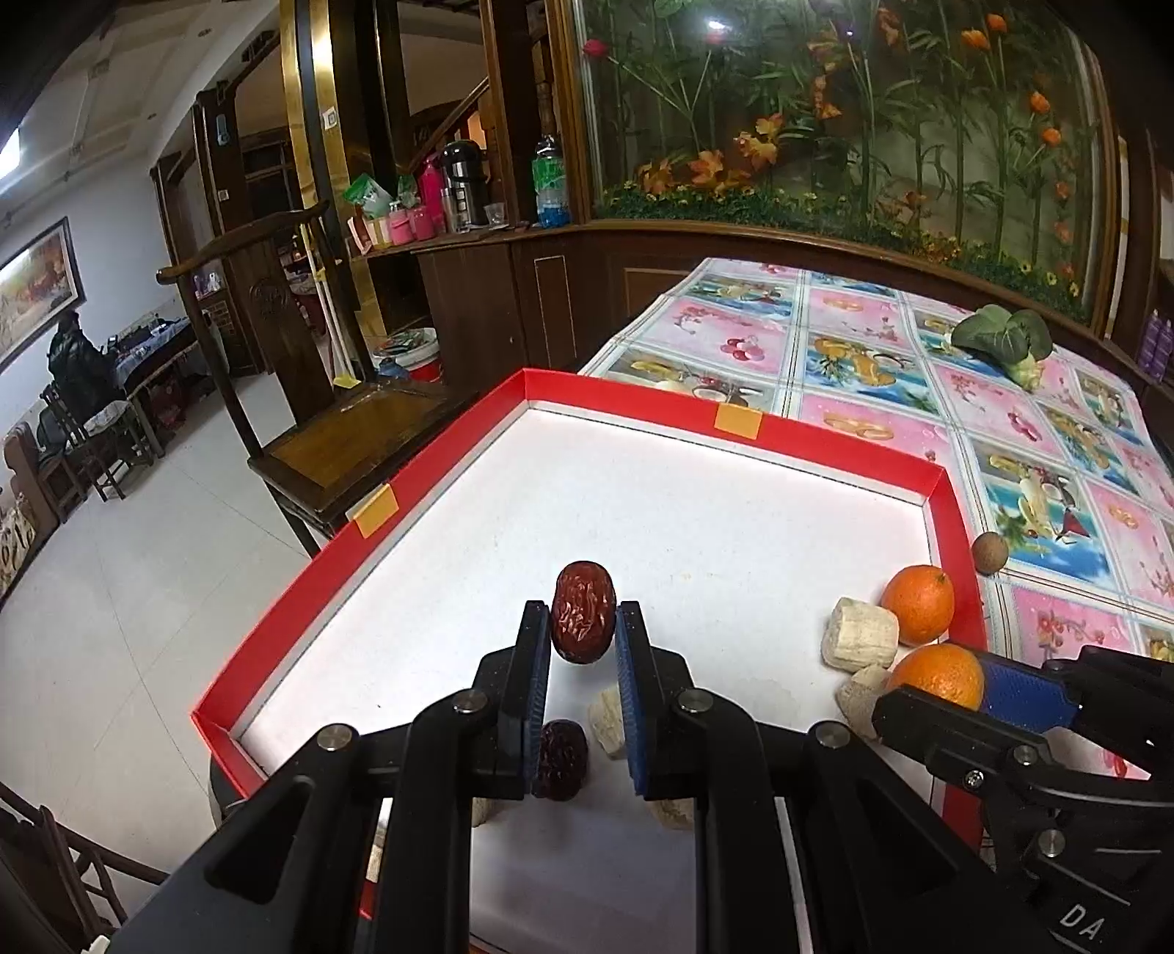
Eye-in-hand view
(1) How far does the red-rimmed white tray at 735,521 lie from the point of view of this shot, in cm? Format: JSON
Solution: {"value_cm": 20.4}
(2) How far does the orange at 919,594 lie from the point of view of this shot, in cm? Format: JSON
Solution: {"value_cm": 13.3}
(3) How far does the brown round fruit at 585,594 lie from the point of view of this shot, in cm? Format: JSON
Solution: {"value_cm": 11.7}
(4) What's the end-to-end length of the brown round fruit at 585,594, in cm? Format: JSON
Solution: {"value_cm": 2.8}
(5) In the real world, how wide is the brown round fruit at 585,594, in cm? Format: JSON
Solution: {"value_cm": 1.7}
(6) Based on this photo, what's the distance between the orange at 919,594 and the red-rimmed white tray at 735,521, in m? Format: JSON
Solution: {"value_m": 0.093}
